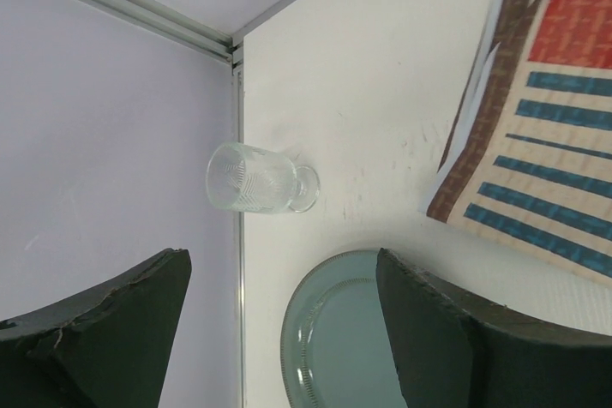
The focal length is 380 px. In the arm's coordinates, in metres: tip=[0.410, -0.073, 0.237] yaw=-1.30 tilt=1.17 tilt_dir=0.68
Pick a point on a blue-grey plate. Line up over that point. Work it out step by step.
Blue-grey plate: at (335, 334)
Going straight down, the gripper lands at: (469, 267)
Error right in the image ≈ -0.144 m
Error up in the image ≈ -0.073 m
Image right, in the arm's axes = (cos(yaw), sin(yaw)) = (cos(-1.30), sin(-1.30)) = (0.267, -0.964)
Image up, in the arm's axes = (-sin(yaw), cos(yaw)) = (0.964, 0.267)
Move = error right * image right + error up * image up = -0.144 * (0.267, -0.964) + (-0.073) * (0.964, 0.267) = (-0.109, 0.119) m
Goal = tip + move = (0.410, -0.073) + (-0.109, 0.119) = (0.301, 0.046) m
Length of the move = sqrt((-0.109)^2 + 0.119^2) = 0.161 m
Already lined up (within 0.02 m)? 0.161 >= 0.02, so no
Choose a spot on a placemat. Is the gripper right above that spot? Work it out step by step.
Placemat: at (549, 146)
Going straight down, the gripper lands at: (469, 267)
Error right in the image ≈ 0.066 m
Error up in the image ≈ 0.091 m
Image right, in the arm's axes = (cos(yaw), sin(yaw)) = (cos(-1.30), sin(-1.30)) = (0.267, -0.964)
Image up, in the arm's axes = (-sin(yaw), cos(yaw)) = (0.964, 0.267)
Move = error right * image right + error up * image up = 0.066 * (0.267, -0.964) + 0.091 * (0.964, 0.267) = (0.105, -0.039) m
Goal = tip + move = (0.410, -0.073) + (0.105, -0.039) = (0.515, -0.112) m
Length of the move = sqrt(0.105^2 + (-0.039)^2) = 0.112 m
Lined up (within 0.02 m)? 0.112 >= 0.02, so no
